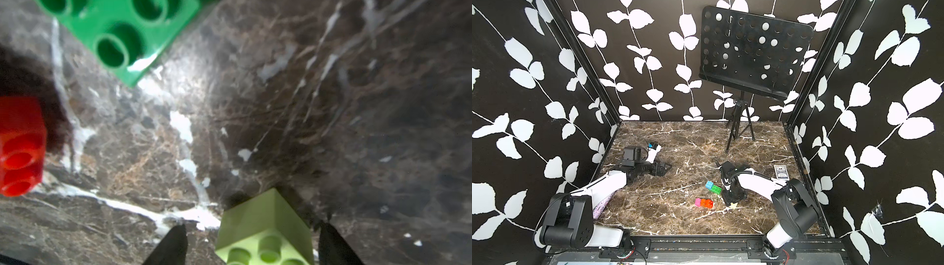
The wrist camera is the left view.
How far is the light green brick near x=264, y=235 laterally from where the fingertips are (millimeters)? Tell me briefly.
Approximately 6 mm right.
